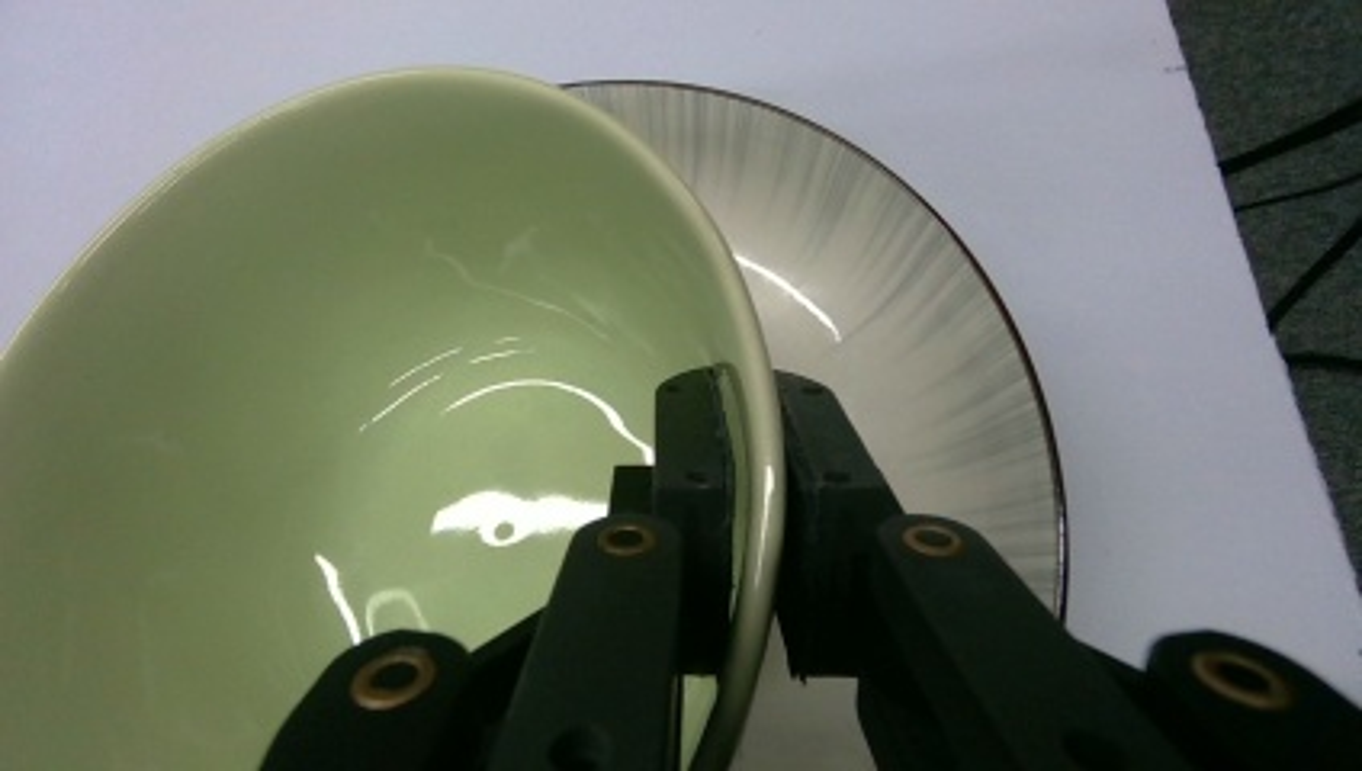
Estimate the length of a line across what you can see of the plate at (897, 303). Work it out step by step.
True size: about 11.2 cm
Edge pixels: (664, 84), (1063, 513)
Size in pixels = sqrt((1063 - 664)^2 + (513 - 84)^2) = 586 px
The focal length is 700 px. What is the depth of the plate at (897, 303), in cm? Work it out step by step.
Distance = focal length * true size / size in pixels = 700 * 11.2 / 586 = 13.4 cm
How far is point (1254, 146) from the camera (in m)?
0.734
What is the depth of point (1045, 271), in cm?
14.6
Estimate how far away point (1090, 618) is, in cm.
12.1
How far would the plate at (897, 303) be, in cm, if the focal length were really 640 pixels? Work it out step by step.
Distance = focal length * true size / size in pixels = 640 * 11.2 / 586 = 12.2 cm
